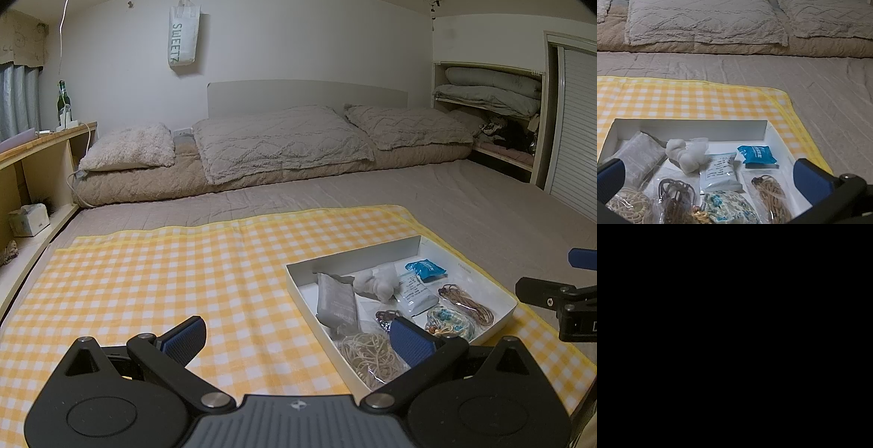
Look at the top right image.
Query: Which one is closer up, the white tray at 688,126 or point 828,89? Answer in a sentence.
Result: Between the white tray at 688,126 and point 828,89, the one that comes first in depth is the white tray at 688,126.
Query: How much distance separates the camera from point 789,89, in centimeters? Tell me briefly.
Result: Point 789,89 has a depth from the camera of 83.6 centimeters.
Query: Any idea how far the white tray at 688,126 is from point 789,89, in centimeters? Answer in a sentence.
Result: The straight-line distance between the white tray at 688,126 and point 789,89 is 43.1 centimeters.
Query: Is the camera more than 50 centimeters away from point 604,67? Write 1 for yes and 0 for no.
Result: 1
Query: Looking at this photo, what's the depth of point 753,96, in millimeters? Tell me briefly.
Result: In camera coordinates, point 753,96 has a depth of 750 millimeters.
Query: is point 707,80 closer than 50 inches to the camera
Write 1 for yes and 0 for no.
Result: 1
